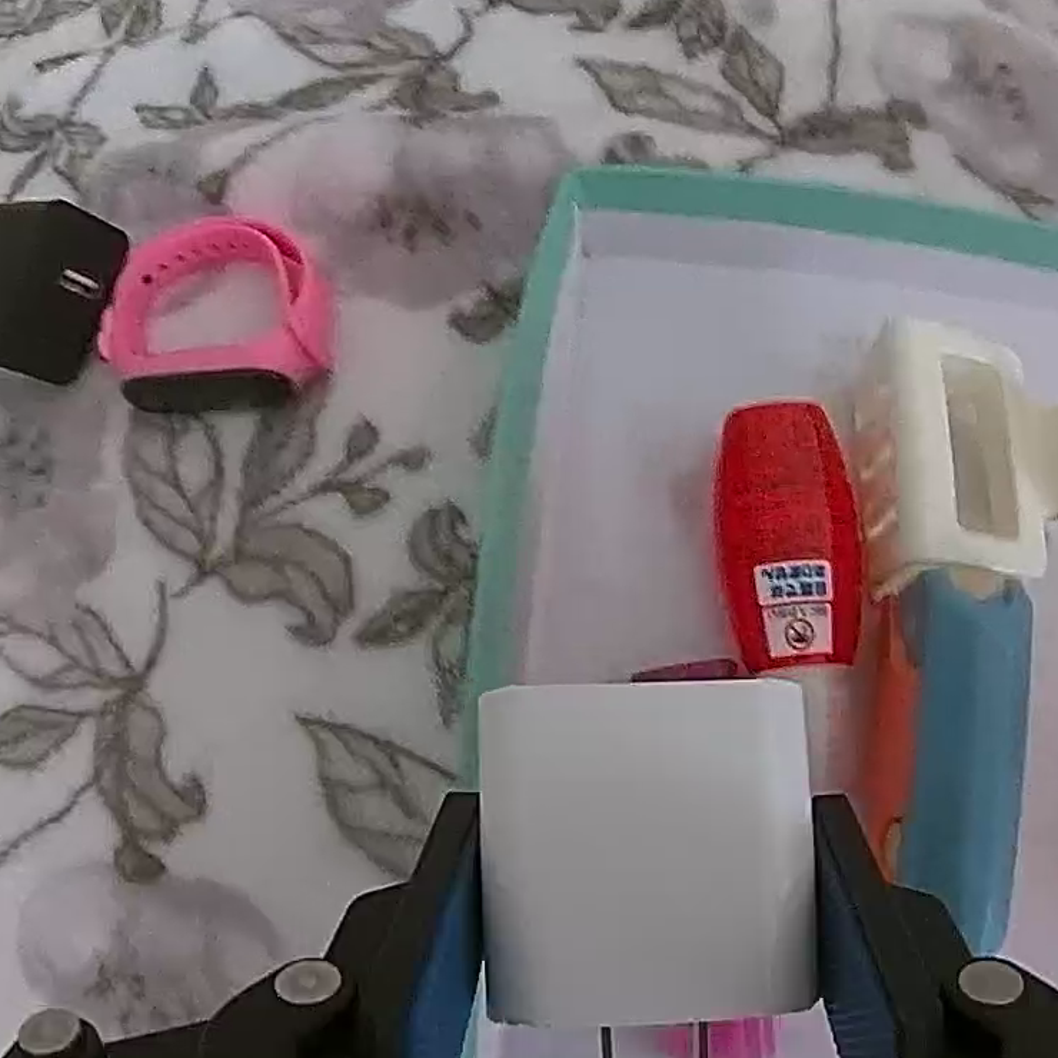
Question: The red tube — real length? (Unit: meters)
Answer: Roughly 0.051 m

Question: How far does the camera sit from the red tube? (Unit: meters)
Answer: Roughly 0.159 m

Question: Looking at the picture, what's the actual width of the red tube? (Unit: meters)
Answer: Roughly 0.028 m

